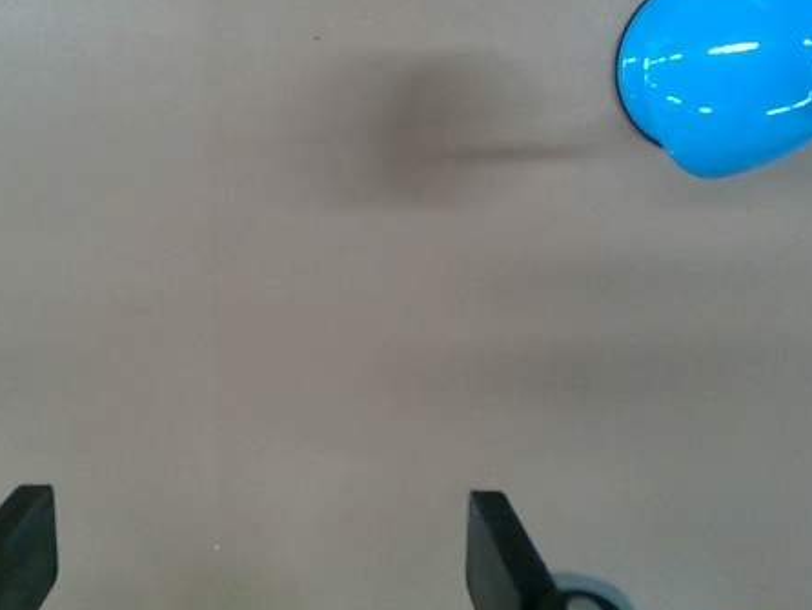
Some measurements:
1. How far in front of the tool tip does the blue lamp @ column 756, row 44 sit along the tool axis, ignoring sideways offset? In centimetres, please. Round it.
17 cm
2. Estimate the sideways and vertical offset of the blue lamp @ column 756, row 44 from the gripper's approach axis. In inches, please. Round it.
8 in to the right, then 5 in up
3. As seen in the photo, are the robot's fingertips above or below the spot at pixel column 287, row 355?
below
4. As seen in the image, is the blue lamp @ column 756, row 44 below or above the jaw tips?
above
